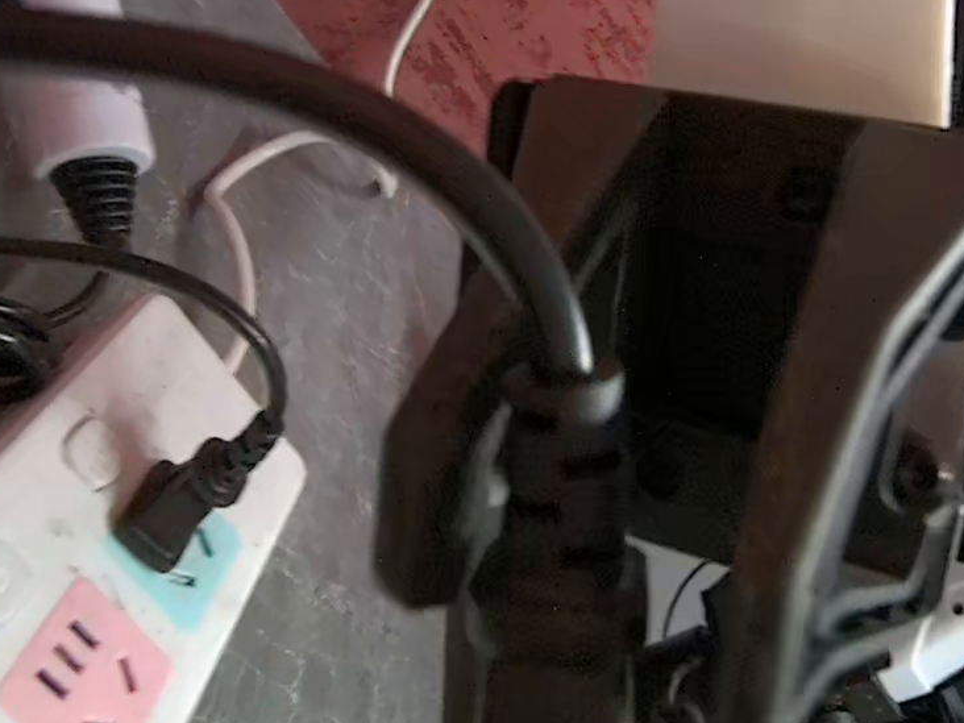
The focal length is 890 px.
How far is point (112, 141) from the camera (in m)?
0.267
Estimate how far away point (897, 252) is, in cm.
9.5
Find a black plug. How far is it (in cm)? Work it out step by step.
Location: (185, 489)
Edges: (133, 555), (234, 437)
Size in pixels = sqrt((234 - 133)^2 + (555 - 437)^2) = 155 px
True size ≈ 3.8 cm
Distance = focal length * true size / size in pixels = 890 * 3.8 / 155 = 21.8 cm
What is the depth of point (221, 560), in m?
0.252
